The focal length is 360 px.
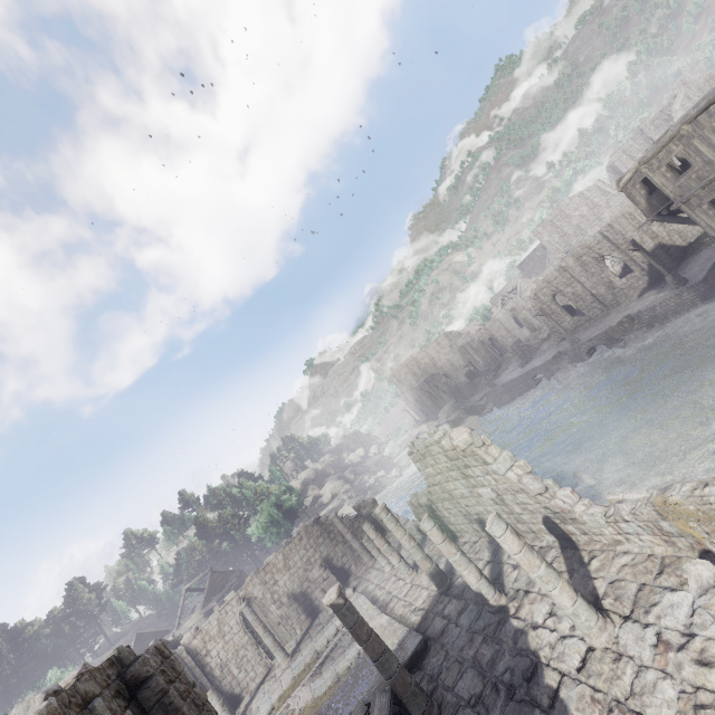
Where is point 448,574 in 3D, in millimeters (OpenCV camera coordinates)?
(3757, 8965, 14750)

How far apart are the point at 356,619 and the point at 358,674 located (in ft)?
24.3

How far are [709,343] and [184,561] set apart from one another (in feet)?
247

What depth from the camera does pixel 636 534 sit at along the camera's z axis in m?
8.89

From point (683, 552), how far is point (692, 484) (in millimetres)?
1737

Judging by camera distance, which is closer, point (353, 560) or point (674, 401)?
point (674, 401)

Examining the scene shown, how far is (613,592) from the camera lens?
8.50 m

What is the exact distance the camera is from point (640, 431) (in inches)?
761

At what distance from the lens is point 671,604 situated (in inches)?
288

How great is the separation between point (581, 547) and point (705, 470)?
7788 mm

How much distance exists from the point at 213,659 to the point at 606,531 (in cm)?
2320

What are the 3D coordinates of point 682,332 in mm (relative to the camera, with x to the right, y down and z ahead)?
(22043, -1707, 24281)

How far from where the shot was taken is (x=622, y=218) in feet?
101

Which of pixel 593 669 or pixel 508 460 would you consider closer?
pixel 593 669

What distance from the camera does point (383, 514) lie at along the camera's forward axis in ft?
47.4

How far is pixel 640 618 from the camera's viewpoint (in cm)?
757

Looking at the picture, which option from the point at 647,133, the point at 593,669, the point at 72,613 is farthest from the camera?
the point at 72,613

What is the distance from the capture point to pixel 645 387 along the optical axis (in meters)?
22.6

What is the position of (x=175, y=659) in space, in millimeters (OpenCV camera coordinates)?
(-3509, 5841, 6910)

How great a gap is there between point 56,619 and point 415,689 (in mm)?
99810

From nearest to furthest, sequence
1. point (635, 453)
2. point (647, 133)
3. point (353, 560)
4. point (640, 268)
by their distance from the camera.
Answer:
point (635, 453) < point (353, 560) < point (640, 268) < point (647, 133)

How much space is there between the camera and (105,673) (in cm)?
548

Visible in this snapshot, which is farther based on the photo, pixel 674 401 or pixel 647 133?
pixel 647 133
